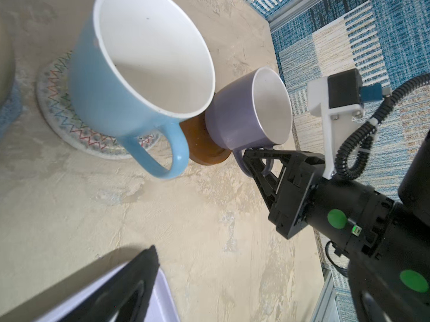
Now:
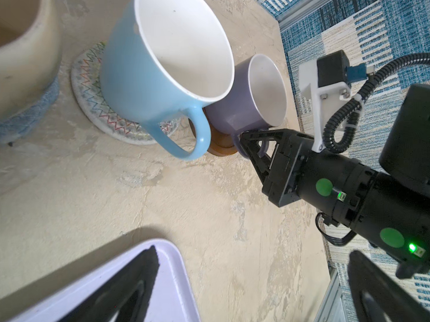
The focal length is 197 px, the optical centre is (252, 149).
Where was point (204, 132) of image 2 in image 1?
[181, 150]
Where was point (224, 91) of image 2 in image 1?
[203, 104]
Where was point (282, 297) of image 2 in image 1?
[275, 305]
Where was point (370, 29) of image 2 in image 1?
[361, 30]
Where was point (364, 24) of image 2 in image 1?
[354, 25]
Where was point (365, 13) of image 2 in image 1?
[355, 14]
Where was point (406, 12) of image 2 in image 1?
[396, 13]
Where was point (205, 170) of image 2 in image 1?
[191, 180]
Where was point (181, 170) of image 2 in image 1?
[165, 183]
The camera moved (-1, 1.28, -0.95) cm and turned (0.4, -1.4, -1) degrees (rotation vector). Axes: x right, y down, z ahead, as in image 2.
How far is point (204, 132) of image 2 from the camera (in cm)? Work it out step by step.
Same point in image 1: (181, 150)
Lens distortion: small
With the camera's turn undone = (181, 150) rotated by (-0.4, 1.4, 1) degrees = (186, 150)
Shift in x = 186 − 204 = -18 px
Pixels from centre = 186 − 252 = -66 px
Depth = (focal length × move right − pixels from centre × move ahead) / shift = (197 × (-1) − (-66) × (-0.95)) / (-18) = (-197 − 62.7) / (-18) = -259.7 / (-18) = 14.4 cm
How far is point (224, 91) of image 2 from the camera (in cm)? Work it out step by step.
Same point in image 1: (203, 104)
Lens distortion: small
With the camera's turn undone = (203, 104) rotated by (-0.4, 1.4, 1) degrees = (209, 105)
Shift in x = 209 − 224 = -15 px
Pixels from centre = 209 − 252 = -43 px
Depth = (focal length × move right − pixels from centre × move ahead) / shift = (197 × (-1) − (-43) × (-0.95)) / (-15) = (-197 − 40.85) / (-15) = -237.85 / (-15) = 15.9 cm
